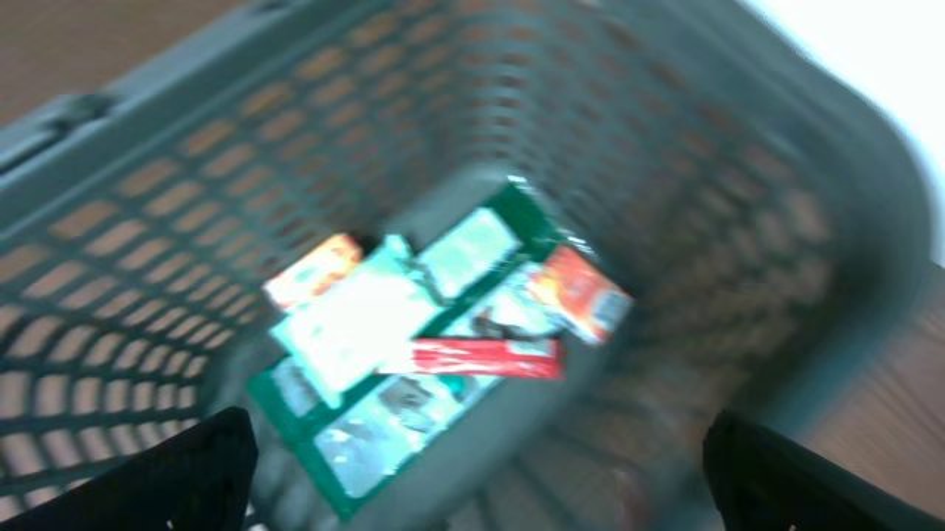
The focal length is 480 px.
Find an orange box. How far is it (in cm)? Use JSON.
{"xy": [569, 286], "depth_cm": 41.4}
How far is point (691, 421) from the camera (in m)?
0.22
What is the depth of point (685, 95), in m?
0.26
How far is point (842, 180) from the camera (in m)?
0.22
